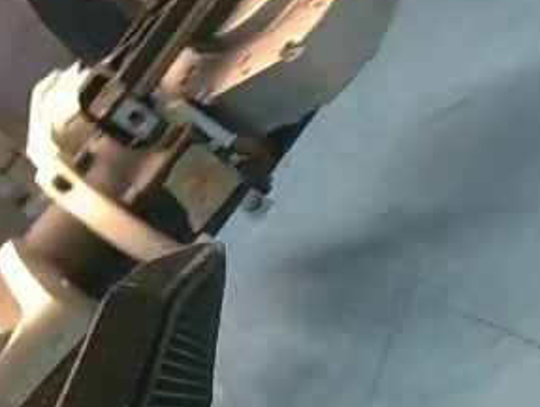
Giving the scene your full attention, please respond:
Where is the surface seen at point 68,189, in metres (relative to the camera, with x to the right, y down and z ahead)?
(-0.066, -0.005, 0.250)

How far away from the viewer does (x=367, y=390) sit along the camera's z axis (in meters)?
0.252

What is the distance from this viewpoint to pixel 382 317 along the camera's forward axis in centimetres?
27.2

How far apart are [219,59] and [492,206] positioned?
0.112 metres

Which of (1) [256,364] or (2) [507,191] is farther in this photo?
(1) [256,364]

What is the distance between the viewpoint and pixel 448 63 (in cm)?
38.8

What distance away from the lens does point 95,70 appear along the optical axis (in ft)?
0.838

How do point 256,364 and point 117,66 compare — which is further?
point 256,364

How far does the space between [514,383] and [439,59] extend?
0.777 ft

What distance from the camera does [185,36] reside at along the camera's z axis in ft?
0.781

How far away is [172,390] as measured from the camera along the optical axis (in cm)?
7.6

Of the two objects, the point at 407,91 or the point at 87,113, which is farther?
the point at 407,91

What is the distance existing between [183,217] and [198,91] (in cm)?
4.5

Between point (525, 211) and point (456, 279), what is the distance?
0.111 ft

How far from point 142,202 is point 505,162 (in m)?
0.137

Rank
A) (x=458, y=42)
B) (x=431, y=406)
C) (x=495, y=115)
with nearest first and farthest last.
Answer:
(x=431, y=406) → (x=495, y=115) → (x=458, y=42)

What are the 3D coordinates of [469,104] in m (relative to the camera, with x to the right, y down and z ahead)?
(0.093, -0.046, 0.340)

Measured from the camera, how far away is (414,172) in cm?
33.2

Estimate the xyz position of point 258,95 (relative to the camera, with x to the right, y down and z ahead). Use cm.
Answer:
(-0.3, -3.5, 24.3)

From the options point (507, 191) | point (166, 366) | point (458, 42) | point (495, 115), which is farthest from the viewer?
point (458, 42)

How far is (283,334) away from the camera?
1.038 feet

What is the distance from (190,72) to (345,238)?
0.120m

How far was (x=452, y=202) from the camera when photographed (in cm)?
28.9
